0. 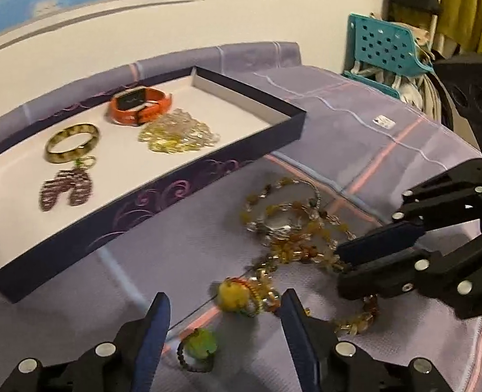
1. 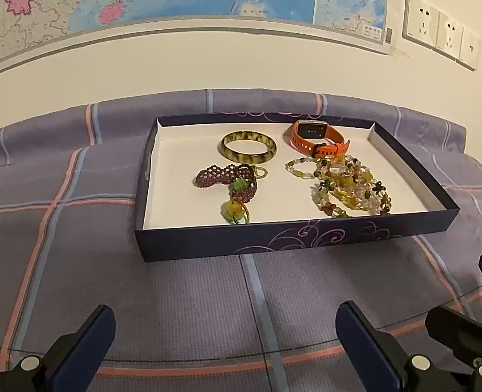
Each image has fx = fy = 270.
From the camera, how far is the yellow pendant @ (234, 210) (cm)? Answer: 22 cm
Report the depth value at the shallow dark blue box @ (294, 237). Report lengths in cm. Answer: 19 cm
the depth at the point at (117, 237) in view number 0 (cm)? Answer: 17 cm
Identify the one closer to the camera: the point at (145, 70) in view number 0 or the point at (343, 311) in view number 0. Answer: The point at (343, 311) in view number 0
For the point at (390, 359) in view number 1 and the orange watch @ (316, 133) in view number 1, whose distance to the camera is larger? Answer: The orange watch @ (316, 133) in view number 1
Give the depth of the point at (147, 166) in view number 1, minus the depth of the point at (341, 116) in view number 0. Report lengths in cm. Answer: -10 cm
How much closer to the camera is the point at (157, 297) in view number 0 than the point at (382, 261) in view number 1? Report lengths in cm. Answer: 9 cm
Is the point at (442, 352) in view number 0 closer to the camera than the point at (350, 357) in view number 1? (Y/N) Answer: N
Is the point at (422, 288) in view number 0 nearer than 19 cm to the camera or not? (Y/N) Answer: Y
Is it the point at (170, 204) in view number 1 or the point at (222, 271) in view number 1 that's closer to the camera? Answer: The point at (222, 271) in view number 1
